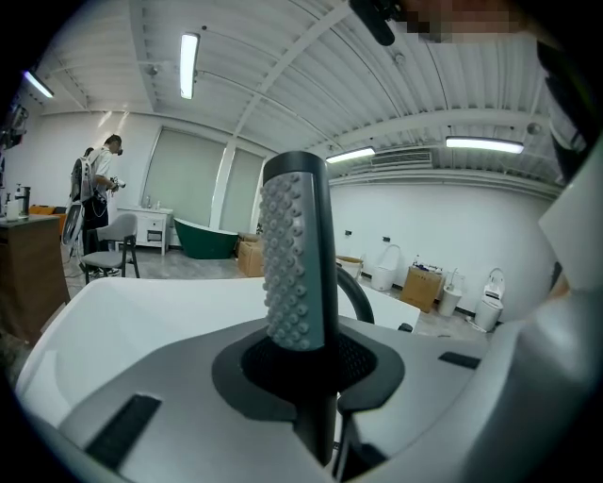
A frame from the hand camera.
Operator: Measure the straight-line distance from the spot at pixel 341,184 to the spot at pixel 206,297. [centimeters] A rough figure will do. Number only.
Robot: 453
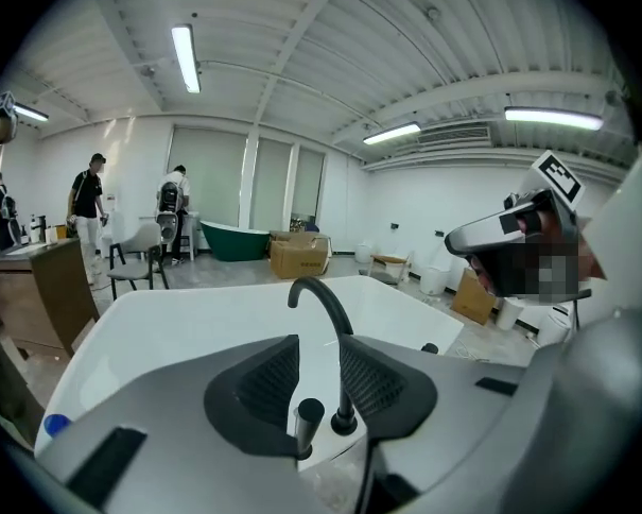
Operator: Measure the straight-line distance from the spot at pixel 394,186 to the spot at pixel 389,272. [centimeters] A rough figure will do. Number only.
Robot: 306
